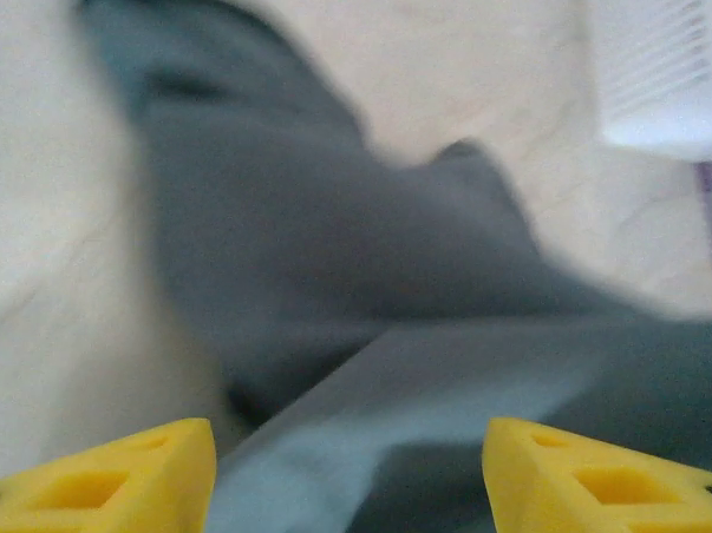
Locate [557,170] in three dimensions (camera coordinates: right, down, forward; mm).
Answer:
(161, -77, 371)

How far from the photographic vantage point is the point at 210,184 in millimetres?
193

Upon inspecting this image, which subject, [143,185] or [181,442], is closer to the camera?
[181,442]

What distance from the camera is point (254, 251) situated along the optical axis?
0.191 metres

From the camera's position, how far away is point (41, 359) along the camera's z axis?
0.170 metres

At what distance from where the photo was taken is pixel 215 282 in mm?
192

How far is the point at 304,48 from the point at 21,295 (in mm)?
178

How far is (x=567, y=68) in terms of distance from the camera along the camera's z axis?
0.393m

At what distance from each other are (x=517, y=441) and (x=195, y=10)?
0.217 m

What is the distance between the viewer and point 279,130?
19.7cm

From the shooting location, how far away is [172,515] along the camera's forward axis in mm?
73

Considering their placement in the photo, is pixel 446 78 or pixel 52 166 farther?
pixel 446 78

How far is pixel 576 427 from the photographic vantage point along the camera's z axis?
0.146 meters

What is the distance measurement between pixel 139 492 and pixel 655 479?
0.073 meters

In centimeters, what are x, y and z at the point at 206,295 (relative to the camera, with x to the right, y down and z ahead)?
(-6.3, 1.2, 19.2)

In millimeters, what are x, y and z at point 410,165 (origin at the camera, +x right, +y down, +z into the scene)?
(33, -61, 282)

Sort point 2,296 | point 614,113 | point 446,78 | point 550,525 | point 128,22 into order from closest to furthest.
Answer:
point 550,525 < point 2,296 < point 128,22 < point 446,78 < point 614,113

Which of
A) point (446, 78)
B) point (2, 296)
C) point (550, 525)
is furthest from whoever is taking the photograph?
point (446, 78)

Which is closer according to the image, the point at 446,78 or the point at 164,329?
the point at 164,329

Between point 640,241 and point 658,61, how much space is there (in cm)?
16.2

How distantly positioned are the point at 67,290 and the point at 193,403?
0.226 feet

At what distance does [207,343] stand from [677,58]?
376mm

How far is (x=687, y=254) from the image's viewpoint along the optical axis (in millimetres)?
496
